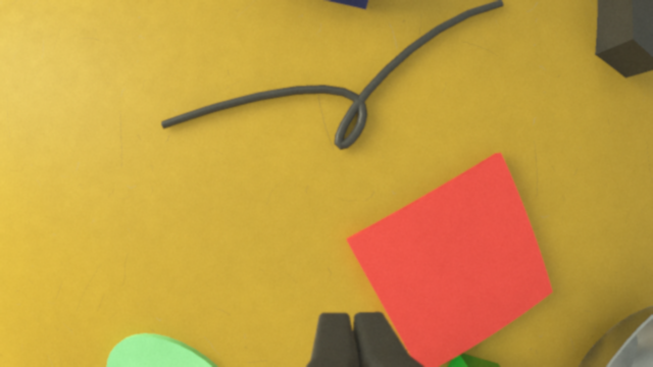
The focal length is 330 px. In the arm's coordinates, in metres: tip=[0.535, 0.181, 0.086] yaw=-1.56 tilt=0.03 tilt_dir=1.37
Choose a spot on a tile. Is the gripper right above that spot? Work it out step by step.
Tile: pixel (455, 263)
Spot straight below the gripper: (342, 267)
Error right in the image ~ 0.055 m
Error up in the image ~ 0.003 m
Image right, in the arm's axes = (cos(yaw), sin(yaw)) = (cos(-1.56), sin(-1.56)) = (0.011, -1.000)
Image up, in the arm's axes = (-sin(yaw), cos(yaw)) = (1.000, 0.011)
Move = error right * image right + error up * image up = 0.055 * (0.011, -1.000) + 0.003 * (1.000, 0.011) = (0.004, -0.055) m
Goal = tip + move = (0.535, 0.181) + (0.004, -0.055) = (0.539, 0.126) m
Distance to move = sqrt(0.004**2 + (-0.055)**2) = 0.055 m
Lined up (within 0.02 m)? 0.055 >= 0.02, so no
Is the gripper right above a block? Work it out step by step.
Block: pixel (625, 36)
Spot straight below the gripper: (342, 267)
Error right in the image ~ 0.159 m
Error up in the image ~ 0.127 m
Image right, in the arm's axes = (cos(yaw), sin(yaw)) = (cos(-1.56), sin(-1.56)) = (0.011, -1.000)
Image up, in the arm's axes = (-sin(yaw), cos(yaw)) = (1.000, 0.011)
Move = error right * image right + error up * image up = 0.159 * (0.011, -1.000) + 0.127 * (1.000, 0.011) = (0.129, -0.158) m
Goal = tip + move = (0.535, 0.181) + (0.129, -0.158) = (0.664, 0.023) m
Distance to move = sqrt(0.129**2 + (-0.158)**2) = 0.204 m
Lined up (within 0.02 m)? 0.204 >= 0.02, so no
